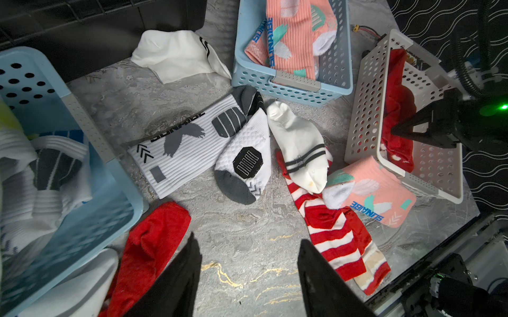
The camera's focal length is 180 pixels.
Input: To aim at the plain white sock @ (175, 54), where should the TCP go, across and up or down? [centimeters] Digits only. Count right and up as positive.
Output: -12.9, 8.8
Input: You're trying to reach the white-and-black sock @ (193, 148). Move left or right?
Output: left
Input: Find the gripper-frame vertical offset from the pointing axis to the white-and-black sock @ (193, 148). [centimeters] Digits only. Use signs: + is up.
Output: -4.0
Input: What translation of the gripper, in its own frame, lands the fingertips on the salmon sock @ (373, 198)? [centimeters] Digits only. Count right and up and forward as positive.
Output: 22.1, -12.7, 18.5
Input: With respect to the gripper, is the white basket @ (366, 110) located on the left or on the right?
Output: right
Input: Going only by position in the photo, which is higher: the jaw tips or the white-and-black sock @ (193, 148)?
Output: The white-and-black sock @ (193, 148).
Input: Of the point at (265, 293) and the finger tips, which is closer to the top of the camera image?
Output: The finger tips.
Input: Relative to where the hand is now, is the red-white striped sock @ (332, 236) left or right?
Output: right
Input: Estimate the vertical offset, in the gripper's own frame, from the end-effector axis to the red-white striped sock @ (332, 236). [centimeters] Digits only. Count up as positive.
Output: -18.1
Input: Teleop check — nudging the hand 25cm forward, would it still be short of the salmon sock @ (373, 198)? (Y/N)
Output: N.
